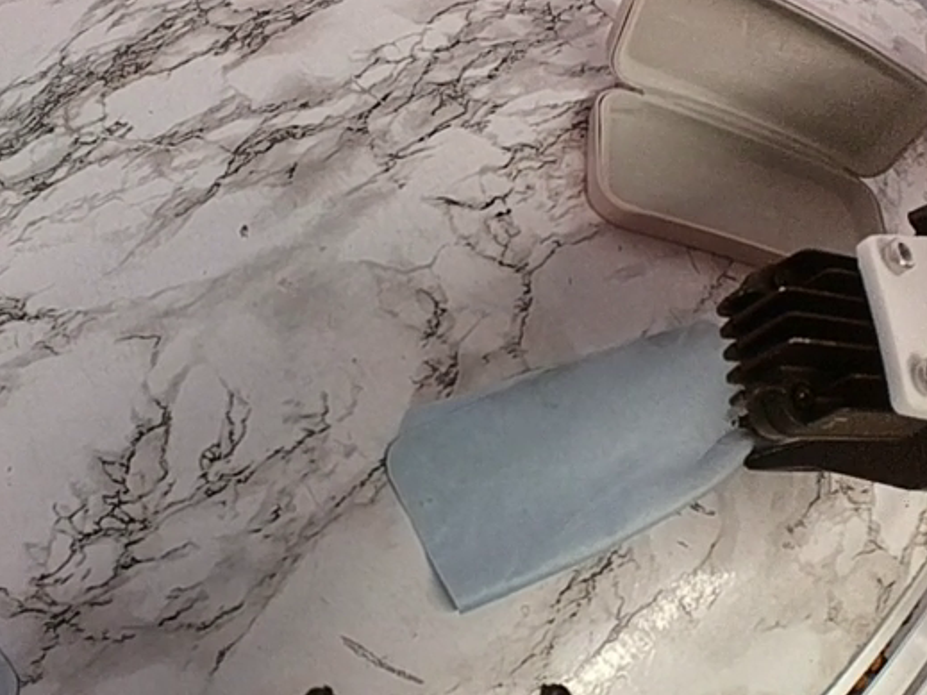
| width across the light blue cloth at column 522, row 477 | 6.5 cm |
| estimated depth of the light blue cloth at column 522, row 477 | 19.9 cm |
